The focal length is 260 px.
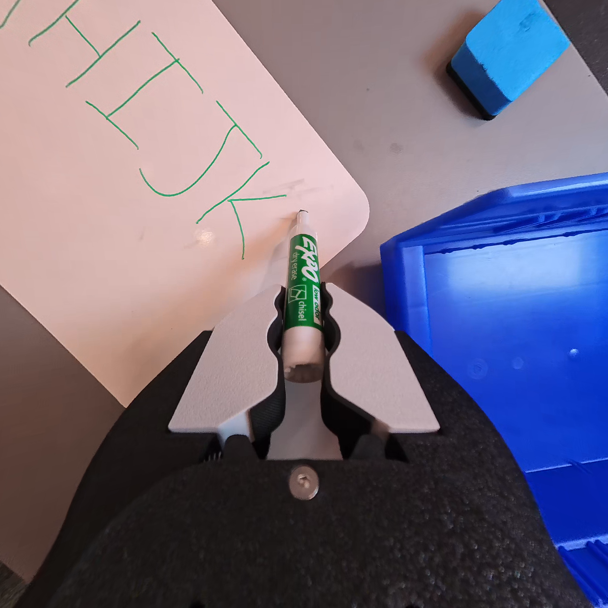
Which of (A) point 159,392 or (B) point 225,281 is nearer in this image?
(A) point 159,392

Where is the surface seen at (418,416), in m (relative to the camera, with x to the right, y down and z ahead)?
(0.029, 0.029, 0.065)

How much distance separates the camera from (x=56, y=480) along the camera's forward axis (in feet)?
0.628

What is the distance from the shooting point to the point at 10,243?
0.172m

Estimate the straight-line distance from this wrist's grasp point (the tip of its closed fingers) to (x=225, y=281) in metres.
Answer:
0.068

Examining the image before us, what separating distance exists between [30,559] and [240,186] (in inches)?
12.81

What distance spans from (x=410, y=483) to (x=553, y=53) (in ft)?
0.837

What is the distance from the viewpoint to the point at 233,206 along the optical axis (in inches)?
6.97

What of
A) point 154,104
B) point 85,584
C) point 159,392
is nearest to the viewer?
point 85,584

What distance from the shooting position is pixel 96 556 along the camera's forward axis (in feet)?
0.134

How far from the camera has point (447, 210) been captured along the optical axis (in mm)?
185

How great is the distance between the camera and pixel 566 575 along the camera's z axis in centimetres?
4.2

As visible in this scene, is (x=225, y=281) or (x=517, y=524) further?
(x=225, y=281)

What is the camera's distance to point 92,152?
169 millimetres

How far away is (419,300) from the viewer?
13.9cm

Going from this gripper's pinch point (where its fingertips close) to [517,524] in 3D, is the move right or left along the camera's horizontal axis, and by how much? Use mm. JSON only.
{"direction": "right", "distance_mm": 40}

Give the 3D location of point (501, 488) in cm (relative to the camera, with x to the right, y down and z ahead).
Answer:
(4.0, 3.8, 5.2)

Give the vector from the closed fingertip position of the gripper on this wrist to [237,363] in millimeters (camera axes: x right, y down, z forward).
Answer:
(-21, 27, -63)

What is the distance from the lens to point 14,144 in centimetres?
16.6

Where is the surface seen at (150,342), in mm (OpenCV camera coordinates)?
(-110, 28, 184)

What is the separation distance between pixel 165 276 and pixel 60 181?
9.0 cm

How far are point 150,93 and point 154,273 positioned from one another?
117 mm

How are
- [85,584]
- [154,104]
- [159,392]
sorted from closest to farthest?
[85,584] < [159,392] < [154,104]

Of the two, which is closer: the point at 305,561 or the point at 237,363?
the point at 305,561

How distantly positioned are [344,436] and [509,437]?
0.683 ft

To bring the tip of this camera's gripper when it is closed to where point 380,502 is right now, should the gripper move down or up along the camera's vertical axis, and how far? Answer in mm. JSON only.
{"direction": "down", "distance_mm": 45}

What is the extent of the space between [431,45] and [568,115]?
0.110 metres
